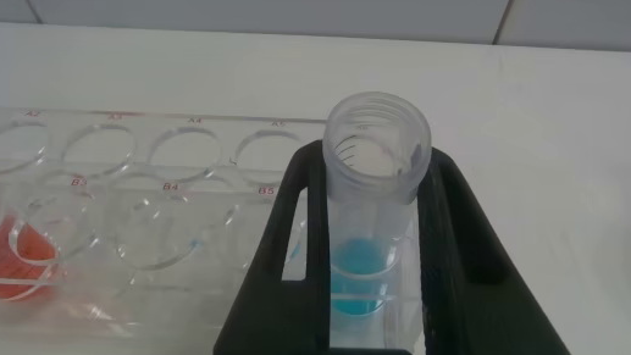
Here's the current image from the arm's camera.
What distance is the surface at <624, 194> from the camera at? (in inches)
about 9.4 inches
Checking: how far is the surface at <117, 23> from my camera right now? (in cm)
about 35.0 centimeters
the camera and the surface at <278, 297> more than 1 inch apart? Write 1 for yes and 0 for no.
1
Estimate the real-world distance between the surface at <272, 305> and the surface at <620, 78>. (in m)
about 0.363 meters
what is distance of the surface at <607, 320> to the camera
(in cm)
about 19.0 centimeters
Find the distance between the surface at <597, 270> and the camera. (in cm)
about 20.7 centimeters
